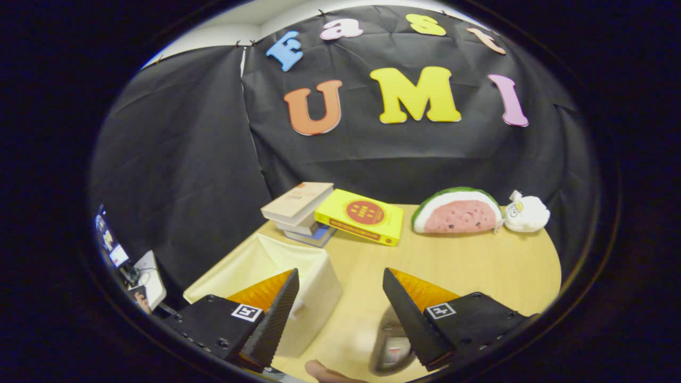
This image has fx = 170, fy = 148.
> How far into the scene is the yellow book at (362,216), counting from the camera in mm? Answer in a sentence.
The yellow book at (362,216) appears at a camera distance of 511 mm.
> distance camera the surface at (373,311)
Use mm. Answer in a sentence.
The distance from the camera to the surface at (373,311) is 263 mm.
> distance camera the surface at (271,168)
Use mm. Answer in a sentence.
The estimated depth of the surface at (271,168) from the camera is 1012 mm.
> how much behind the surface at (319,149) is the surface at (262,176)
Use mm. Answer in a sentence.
The front-to-back separation from the surface at (319,149) back to the surface at (262,176) is 196 mm.
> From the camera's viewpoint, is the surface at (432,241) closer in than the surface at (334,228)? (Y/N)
Y
